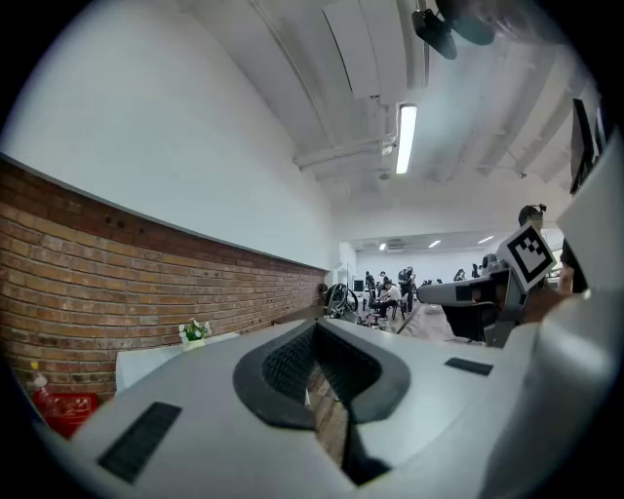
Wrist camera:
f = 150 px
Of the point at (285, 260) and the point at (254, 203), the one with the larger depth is the point at (285, 260).
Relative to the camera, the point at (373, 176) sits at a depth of 2.65 m.
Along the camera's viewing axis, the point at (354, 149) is 1.55 m out.
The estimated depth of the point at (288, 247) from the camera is 1.59 m.
